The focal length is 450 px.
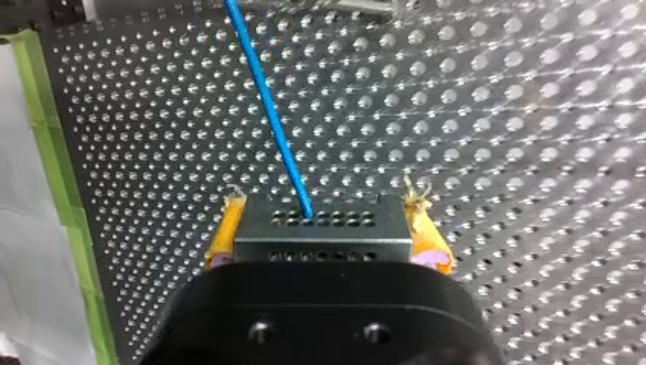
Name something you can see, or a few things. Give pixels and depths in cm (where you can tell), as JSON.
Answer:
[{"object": "dark connector block", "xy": [320, 226], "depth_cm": 10.9}, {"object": "blue cable", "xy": [267, 107]}]

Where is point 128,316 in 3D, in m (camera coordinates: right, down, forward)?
(-0.232, 0.156, 0.551)

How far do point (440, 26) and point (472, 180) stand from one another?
0.344 feet

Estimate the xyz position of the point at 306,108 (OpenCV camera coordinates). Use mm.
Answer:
(-12, -62, 357)

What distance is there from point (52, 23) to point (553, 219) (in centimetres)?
48.6

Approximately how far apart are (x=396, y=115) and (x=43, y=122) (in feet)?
1.356

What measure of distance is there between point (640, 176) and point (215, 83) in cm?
31.5

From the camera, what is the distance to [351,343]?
70 millimetres

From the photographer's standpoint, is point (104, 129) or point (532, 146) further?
point (104, 129)

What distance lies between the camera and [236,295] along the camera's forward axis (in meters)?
0.079

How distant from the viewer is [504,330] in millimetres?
337

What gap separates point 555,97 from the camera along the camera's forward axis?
27.9 cm

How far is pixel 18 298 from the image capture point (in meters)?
0.670

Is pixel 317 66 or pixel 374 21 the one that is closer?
pixel 374 21

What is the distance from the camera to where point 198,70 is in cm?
39.4

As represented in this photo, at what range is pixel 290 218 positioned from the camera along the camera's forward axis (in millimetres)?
113

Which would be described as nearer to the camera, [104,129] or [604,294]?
[604,294]

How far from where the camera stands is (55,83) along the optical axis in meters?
0.483
